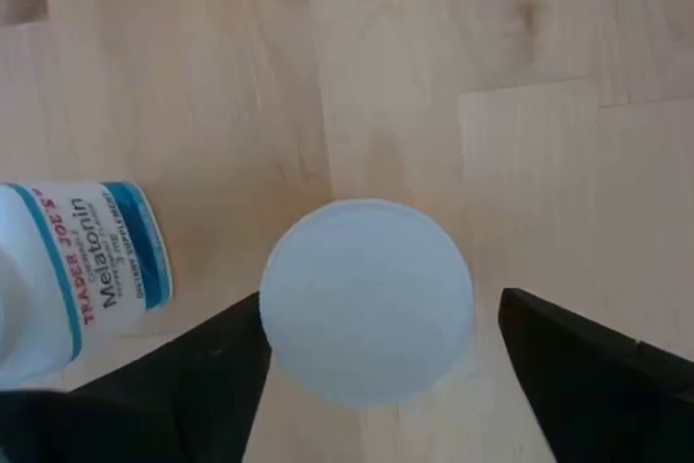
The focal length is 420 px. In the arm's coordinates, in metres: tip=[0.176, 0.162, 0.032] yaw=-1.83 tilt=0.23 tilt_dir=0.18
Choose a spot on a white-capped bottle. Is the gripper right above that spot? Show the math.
White-capped bottle: pixel (366, 302)
Spot straight below the gripper: (386, 304)
Error right in the picture: about -0.004 m
Error up in the picture: about 0.007 m
Picture right, in the arm's axes = (cos(yaw), sin(yaw)) = (cos(-1.83), sin(-1.83)) = (-0.256, -0.967)
Picture up, in the arm's axes = (-sin(yaw), cos(yaw)) = (0.967, -0.256)
Move = error right * picture right + error up * picture up = -0.004 * (-0.256, -0.967) + 0.007 * (0.967, -0.256) = (0.008, 0.002) m
Target = tip + move = (0.176, 0.162) + (0.008, 0.002) = (0.184, 0.164) m
Length of the move = sqrt(0.008^2 + 0.002^2) = 0.008 m
Lined up (within 0.02 m)? 0.008 < 0.02, so yes
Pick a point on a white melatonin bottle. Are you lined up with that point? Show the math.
White melatonin bottle: pixel (43, 275)
Spot straight below the gripper: (386, 304)
Error right in the picture: about -0.081 m
Error up in the picture: about 0.010 m
Picture right, in the arm's axes = (cos(yaw), sin(yaw)) = (cos(-1.83), sin(-1.83)) = (-0.256, -0.967)
Picture up, in the arm's axes = (-sin(yaw), cos(yaw)) = (0.967, -0.256)
Move = error right * picture right + error up * picture up = -0.081 * (-0.256, -0.967) + 0.010 * (0.967, -0.256) = (0.030, 0.076) m
Target = tip + move = (0.176, 0.162) + (0.030, 0.076) = (0.206, 0.238) m
Length of the move = sqrt(0.030^2 + 0.076^2) = 0.082 m
Lined up (within 0.02 m)? 0.082 >= 0.02, so no
